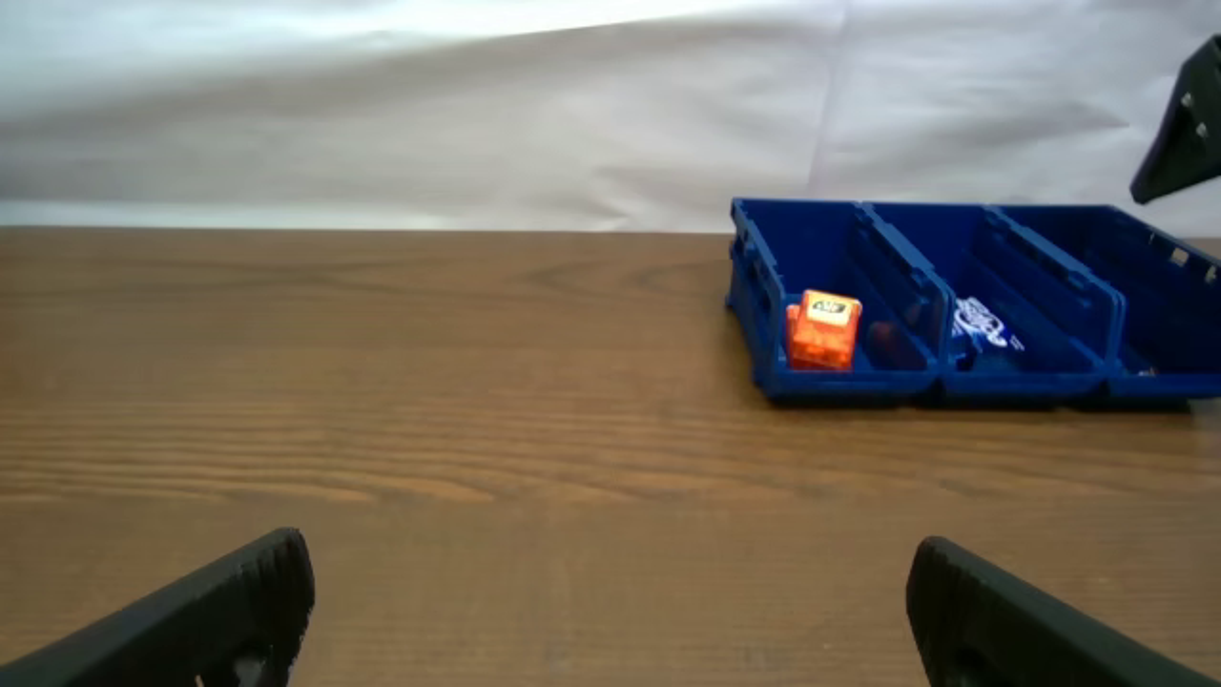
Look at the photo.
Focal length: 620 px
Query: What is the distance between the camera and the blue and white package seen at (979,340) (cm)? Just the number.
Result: 41.3
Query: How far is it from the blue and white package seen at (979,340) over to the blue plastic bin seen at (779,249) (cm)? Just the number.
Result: 15.4
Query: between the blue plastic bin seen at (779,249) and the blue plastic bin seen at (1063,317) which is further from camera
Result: blue plastic bin seen at (779,249)
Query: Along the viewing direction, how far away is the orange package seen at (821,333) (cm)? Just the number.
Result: 38.8
